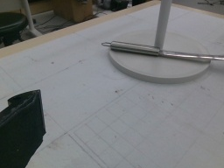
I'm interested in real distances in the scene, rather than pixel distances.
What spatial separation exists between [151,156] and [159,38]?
24.5 centimetres

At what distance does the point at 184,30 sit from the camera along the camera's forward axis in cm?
52.2

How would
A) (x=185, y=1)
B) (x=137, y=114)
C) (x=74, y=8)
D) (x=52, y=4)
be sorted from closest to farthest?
(x=137, y=114), (x=74, y=8), (x=52, y=4), (x=185, y=1)

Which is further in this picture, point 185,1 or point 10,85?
point 185,1

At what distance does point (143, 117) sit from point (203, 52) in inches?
8.88

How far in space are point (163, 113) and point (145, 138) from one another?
55 mm

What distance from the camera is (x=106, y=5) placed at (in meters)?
2.441

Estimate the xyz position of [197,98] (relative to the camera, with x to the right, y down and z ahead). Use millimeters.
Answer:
(137, 23, 301)

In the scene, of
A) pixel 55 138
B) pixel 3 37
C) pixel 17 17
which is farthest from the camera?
pixel 17 17

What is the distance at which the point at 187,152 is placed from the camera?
22.4cm

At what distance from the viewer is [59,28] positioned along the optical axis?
6.940ft

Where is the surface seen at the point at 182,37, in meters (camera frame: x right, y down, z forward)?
(0.169, -0.112, 0.453)

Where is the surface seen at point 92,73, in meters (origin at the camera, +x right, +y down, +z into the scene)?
(-0.037, -0.020, 0.358)

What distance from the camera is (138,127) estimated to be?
0.256 metres

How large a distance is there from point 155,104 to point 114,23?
1.138 feet

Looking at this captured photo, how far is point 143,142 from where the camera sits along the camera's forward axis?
0.237m

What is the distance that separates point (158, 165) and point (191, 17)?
1.729 feet

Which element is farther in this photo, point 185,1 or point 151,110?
point 185,1

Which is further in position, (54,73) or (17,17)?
(17,17)

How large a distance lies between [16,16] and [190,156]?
4.299ft

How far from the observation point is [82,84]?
0.330 meters

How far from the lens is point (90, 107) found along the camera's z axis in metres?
0.285

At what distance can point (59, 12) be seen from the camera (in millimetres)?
2397
